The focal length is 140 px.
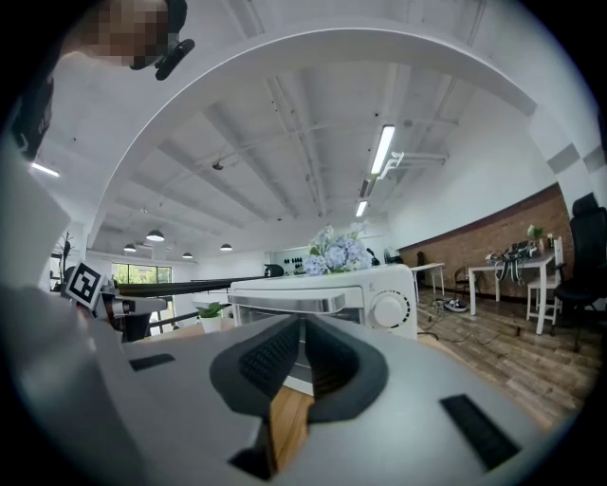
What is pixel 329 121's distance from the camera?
6.791 feet

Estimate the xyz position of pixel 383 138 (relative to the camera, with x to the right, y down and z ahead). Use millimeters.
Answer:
(1200, -1673, 1776)

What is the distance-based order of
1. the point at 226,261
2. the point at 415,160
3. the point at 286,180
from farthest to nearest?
the point at 226,261, the point at 286,180, the point at 415,160

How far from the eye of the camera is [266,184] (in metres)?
3.764

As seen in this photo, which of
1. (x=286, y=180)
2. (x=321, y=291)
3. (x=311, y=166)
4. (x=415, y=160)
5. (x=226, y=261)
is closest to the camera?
(x=321, y=291)

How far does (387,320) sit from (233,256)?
7362 millimetres

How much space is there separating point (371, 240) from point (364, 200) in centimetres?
192.7

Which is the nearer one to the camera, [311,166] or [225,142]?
[225,142]

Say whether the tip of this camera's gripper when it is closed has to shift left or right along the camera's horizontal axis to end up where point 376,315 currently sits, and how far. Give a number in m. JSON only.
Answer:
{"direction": "right", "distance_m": 0.097}

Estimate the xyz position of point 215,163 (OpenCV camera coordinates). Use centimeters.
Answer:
(-156.9, -139.9, 202.8)

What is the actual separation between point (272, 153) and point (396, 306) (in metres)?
3.543

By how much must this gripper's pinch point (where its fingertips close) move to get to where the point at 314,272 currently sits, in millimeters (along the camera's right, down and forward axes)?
(21, -1, 154)

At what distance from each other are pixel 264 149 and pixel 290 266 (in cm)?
460.7

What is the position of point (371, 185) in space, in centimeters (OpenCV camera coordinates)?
(151.9, -140.2, 307.5)

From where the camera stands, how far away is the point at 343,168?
3379mm

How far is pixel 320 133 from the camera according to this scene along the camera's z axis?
2340mm

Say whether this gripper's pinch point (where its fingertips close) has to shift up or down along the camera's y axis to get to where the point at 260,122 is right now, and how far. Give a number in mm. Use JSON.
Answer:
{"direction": "up", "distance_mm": 2256}

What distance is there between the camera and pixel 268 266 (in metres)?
1.414

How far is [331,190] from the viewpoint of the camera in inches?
175.02

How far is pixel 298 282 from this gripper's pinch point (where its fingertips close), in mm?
146

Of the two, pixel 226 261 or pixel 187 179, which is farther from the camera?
pixel 226 261

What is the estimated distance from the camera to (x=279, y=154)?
2.889m

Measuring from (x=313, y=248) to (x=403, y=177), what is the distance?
436.1cm

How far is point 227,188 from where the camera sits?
399.7 centimetres

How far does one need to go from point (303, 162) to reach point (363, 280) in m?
3.552

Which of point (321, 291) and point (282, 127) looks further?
point (282, 127)

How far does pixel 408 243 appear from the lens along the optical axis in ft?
14.063
